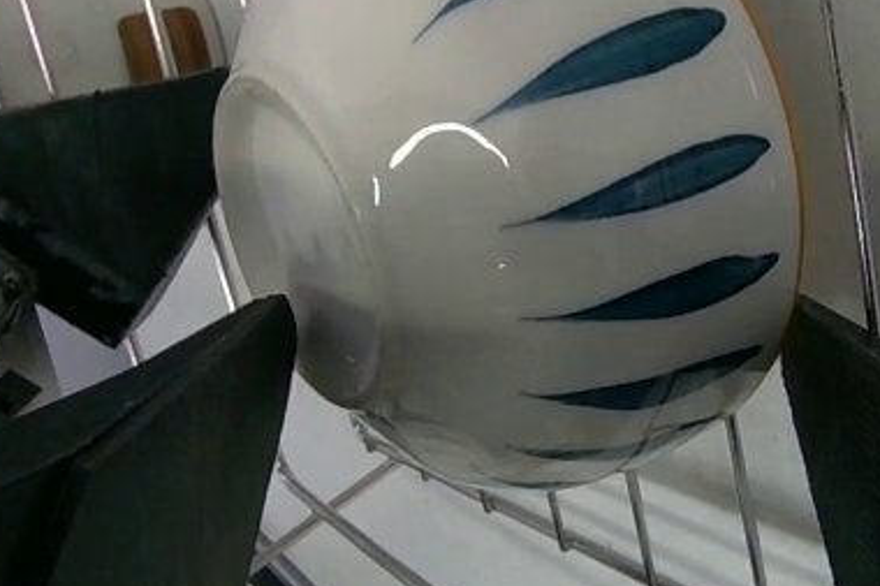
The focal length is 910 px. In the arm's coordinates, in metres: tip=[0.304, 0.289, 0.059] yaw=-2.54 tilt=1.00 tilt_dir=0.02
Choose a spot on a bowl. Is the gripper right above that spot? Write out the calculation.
Bowl: at (503, 140)
Going straight down, the gripper lands at: (530, 297)
Offset right in the picture: about 0.021 m (measured parallel to the ground, though from here the point appears left of the landing spot)
Offset up in the picture: about 0.038 m
Picture right, in the arm's axes = (cos(yaw), sin(yaw)) = (cos(-2.54), sin(-2.54)) = (-0.824, -0.566)
Picture up, in the arm's axes = (-sin(yaw), cos(yaw)) = (0.566, -0.824)
Move = offset right * picture right + offset up * picture up = 0.021 * (-0.824, -0.566) + 0.038 * (0.566, -0.824) = (0.004, -0.043) m
Target = tip + move = (0.304, 0.289) + (0.004, -0.043) = (0.308, 0.246) m
Distance to move = sqrt(0.004^2 + (-0.043)^2) = 0.043 m
Lined up (within 0.02 m)? 0.043 >= 0.02, so no
